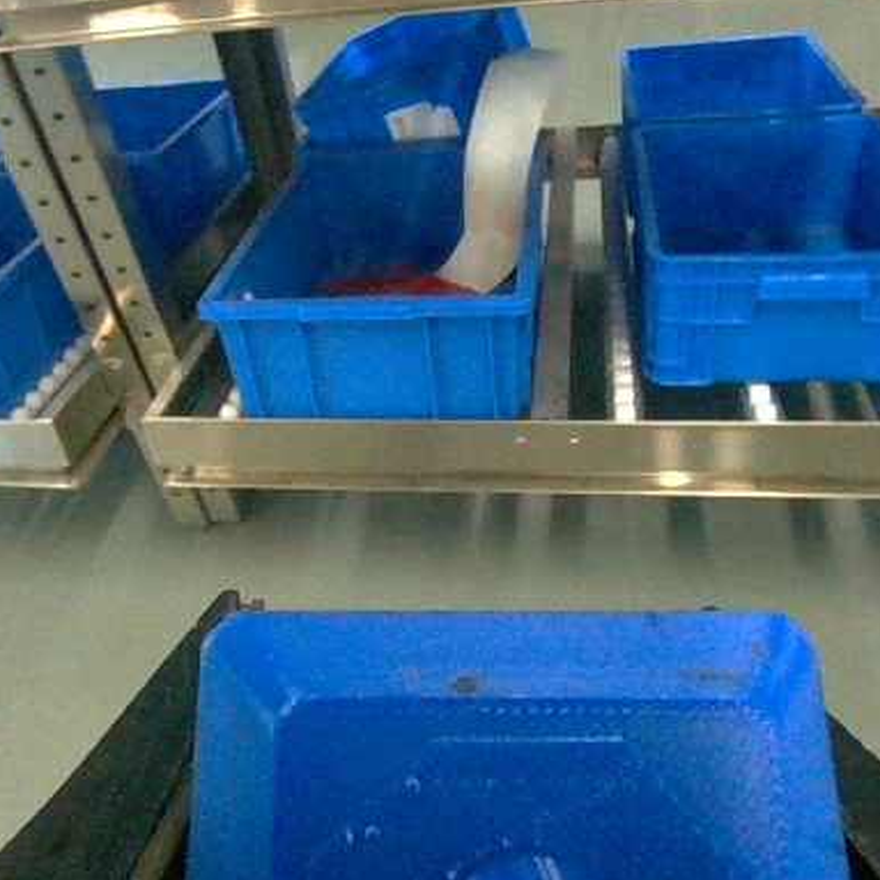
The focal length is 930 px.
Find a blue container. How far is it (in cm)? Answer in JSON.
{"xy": [407, 766], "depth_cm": 6.2}
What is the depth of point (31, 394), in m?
1.208
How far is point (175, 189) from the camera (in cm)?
153.0
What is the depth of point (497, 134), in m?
1.274
